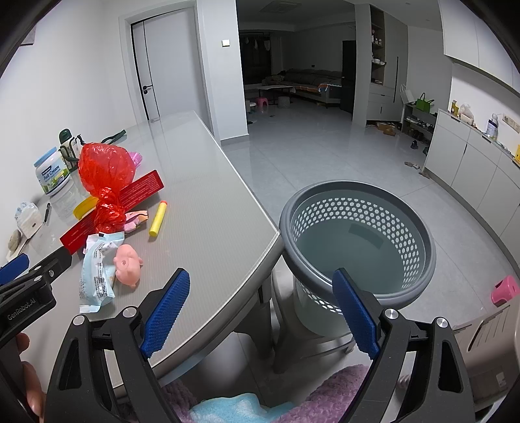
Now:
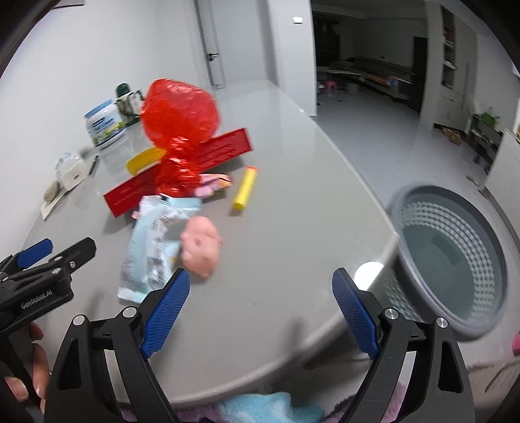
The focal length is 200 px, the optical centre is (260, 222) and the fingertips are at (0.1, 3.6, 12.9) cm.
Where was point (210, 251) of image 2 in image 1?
[132, 267]
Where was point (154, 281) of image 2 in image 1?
[101, 295]
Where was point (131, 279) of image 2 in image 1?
[86, 296]
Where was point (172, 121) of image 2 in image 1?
[99, 176]
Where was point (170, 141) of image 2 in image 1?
[100, 191]
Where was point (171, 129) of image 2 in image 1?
[99, 182]
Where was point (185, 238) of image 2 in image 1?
[116, 261]
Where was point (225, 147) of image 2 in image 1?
[142, 188]
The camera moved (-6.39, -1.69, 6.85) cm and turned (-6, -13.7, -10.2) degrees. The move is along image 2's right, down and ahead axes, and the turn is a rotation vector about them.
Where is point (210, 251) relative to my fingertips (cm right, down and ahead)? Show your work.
In image 1: (132, 267)
Lens distortion: too large to triangulate
Depth by eye ≈ 16.4 cm
Right of the camera ≈ -4.2 cm
Down from the camera ≈ 2.5 cm
Offset = (right, down, depth) - fingertips = (-4.2, 2.5, 16.4) - (0.1, 3.6, 12.9) = (-4.3, -1.1, 3.5) cm
Is that point where the fingertips would close? no
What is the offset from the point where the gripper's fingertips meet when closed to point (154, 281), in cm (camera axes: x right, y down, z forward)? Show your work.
In image 1: (101, 295)
Lens distortion: too large to triangulate
Depth by eye ≈ 15.5 cm
Right of the camera ≈ -9.4 cm
Down from the camera ≈ 5.3 cm
Offset = (right, down, depth) - fingertips = (-9.4, 5.3, 15.5) - (0.1, 3.6, 12.9) = (-9.5, 1.7, 2.6) cm
Is that point where the fingertips would close? no
